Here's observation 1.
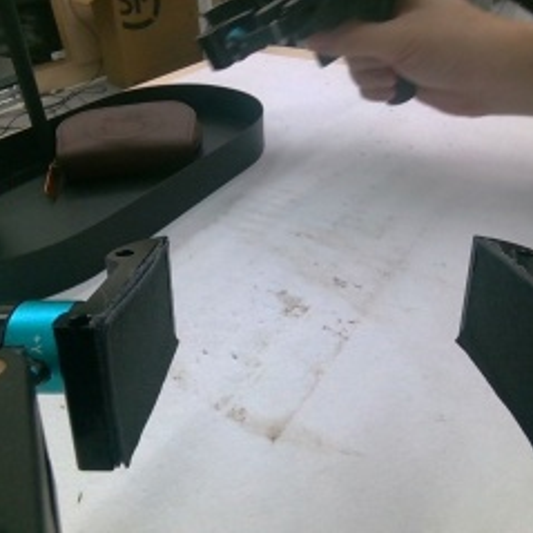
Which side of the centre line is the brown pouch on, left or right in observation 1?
left
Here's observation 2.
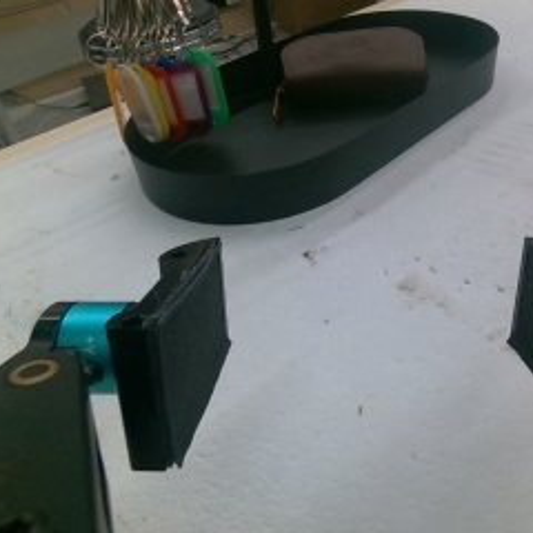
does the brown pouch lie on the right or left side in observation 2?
right
